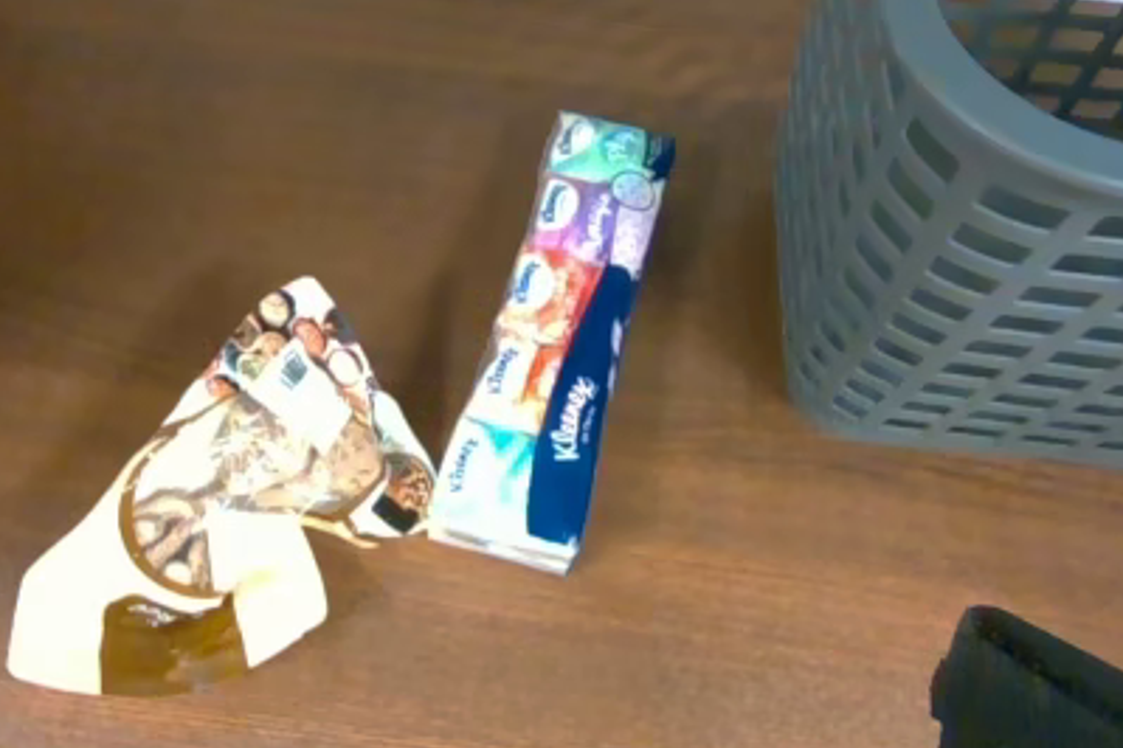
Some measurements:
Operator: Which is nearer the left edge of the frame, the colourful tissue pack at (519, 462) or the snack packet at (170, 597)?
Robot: the snack packet
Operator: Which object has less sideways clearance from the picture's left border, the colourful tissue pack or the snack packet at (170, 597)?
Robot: the snack packet
